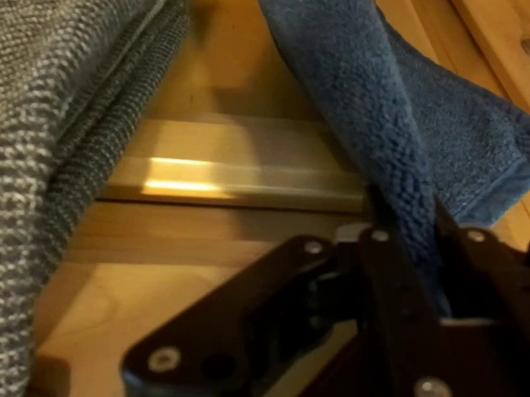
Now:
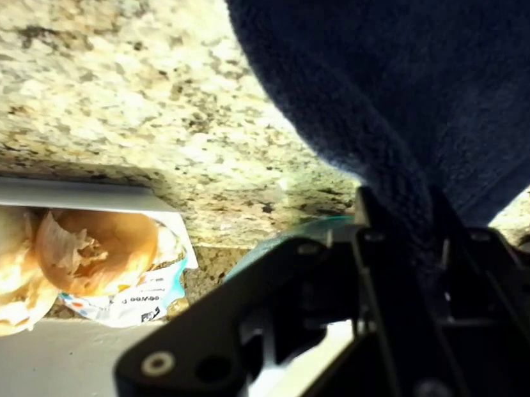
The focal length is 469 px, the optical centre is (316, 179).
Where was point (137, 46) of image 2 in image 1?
out of view
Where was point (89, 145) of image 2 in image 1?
out of view
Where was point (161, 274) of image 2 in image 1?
out of view
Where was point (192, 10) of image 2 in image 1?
out of view
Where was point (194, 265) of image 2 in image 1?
out of view
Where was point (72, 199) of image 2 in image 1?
out of view
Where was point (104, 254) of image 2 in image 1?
out of view
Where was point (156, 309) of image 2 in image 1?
out of view
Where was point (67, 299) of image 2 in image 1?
out of view
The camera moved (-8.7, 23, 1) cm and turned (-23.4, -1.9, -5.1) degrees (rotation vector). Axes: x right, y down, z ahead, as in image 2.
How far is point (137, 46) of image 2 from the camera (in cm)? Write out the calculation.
Same point in image 1: out of view, so can't triangulate
Depth by eye ≈ 22.8 cm
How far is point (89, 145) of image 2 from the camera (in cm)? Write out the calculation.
Same point in image 1: out of view, so can't triangulate
Depth by eye ≈ 33.3 cm
